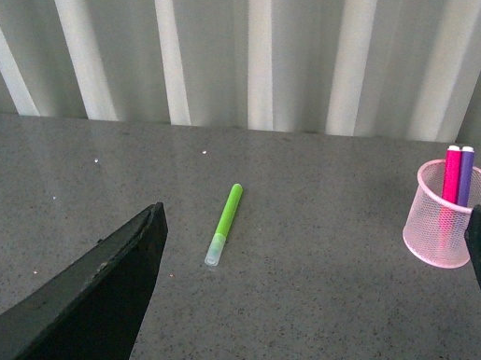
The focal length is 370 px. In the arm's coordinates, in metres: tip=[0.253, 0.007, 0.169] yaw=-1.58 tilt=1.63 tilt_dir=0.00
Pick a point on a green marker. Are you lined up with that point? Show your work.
Green marker: pixel (216, 247)
Where the gripper would land, going straight down: below the image
Offset right in the image: about -0.076 m
Offset up in the image: about 0.254 m
Image right, in the arm's axes = (cos(yaw), sin(yaw)) = (cos(-1.58), sin(-1.58)) = (-0.009, -1.000)
Image up, in the arm's axes = (-sin(yaw), cos(yaw)) = (1.000, -0.009)
Move = offset right * image right + offset up * image up = -0.076 * (-0.009, -1.000) + 0.254 * (1.000, -0.009) = (0.255, 0.074) m
Target = tip + move = (0.253, 0.007) + (0.255, 0.074) = (0.508, 0.081) m
Length of the move = sqrt(0.255^2 + 0.074^2) = 0.266 m
Lined up (within 0.02 m)? 0.266 >= 0.02, so no
